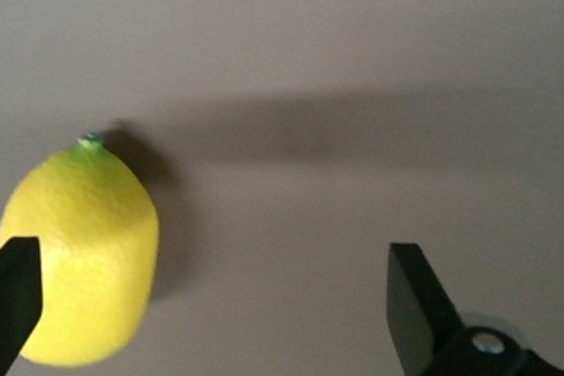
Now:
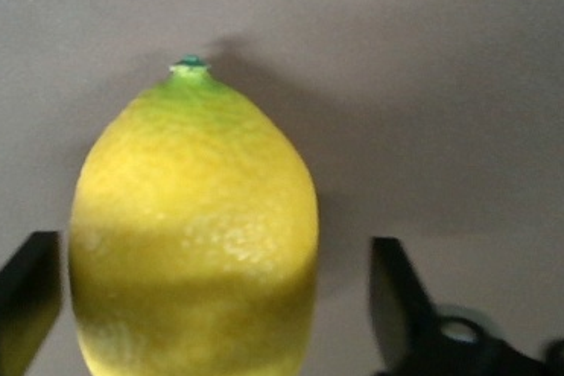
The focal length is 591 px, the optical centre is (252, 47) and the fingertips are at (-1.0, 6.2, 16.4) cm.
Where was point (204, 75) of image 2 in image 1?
[99, 147]
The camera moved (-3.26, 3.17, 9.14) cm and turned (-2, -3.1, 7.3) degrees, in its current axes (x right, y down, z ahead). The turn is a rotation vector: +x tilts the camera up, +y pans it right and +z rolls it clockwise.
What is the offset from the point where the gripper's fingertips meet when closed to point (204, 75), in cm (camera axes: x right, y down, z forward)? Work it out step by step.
Match in image 1: (99, 147)
Lens distortion: small
Corrected for the turn = (99, 147) rotated by (2, 3.1, -7.3) degrees = (146, 141)
Shift in y = 141 - 75 = 66 px
Pixels from centre = 141 - 47 = 94 px
Depth = (focal length * move down - pixels from centre * move ahead) / shift = (591 * 3.17 - 94 * 9.14) / 66 = (1873.47 - 859.16) / 66 = 1014.31 / 66 = 15.4 cm
Right of the camera = (x - centre x) * depth / focal length = (204 - 252) * 15.4 / 591 = -1.3 cm
Down from the camera = (y - centre y) * depth / focal length = (75 - 47) * 15.4 / 591 = 0.7 cm
From the fingertips = (right, down, depth) - fingertips = (-1.3, 0.7, 15.4) - (-1.0, 6.2, 16.4) = (-0.3, -5.5, -1.0) cm
Is that point where the fingertips would close? no
